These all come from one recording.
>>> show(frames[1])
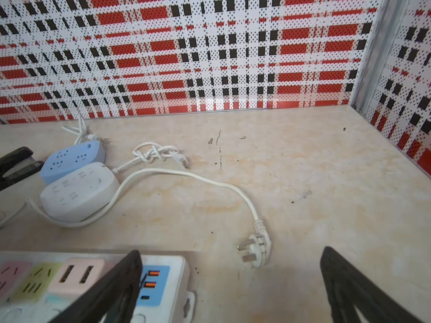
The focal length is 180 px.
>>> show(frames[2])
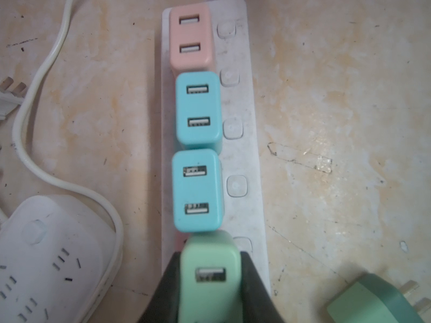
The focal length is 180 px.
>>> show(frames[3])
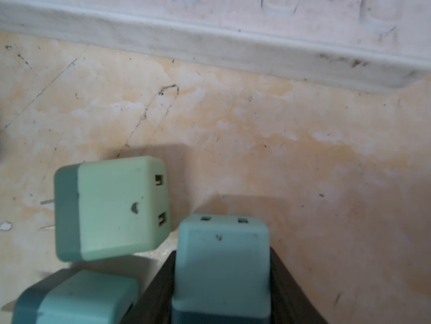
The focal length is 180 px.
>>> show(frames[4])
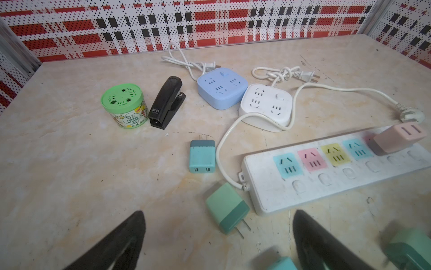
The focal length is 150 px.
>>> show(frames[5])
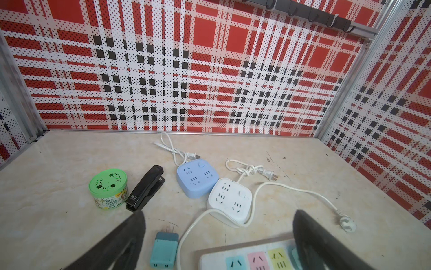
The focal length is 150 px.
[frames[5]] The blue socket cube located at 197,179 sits 397 mm from the camera.
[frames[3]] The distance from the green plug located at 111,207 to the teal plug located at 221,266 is 53 mm.
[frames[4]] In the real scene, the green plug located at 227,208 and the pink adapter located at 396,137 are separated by 253 mm, point to point.
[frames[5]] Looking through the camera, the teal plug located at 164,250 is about 265 mm away.
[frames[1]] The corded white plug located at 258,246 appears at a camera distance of 203 mm.
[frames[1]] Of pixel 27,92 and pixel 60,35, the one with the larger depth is pixel 27,92.
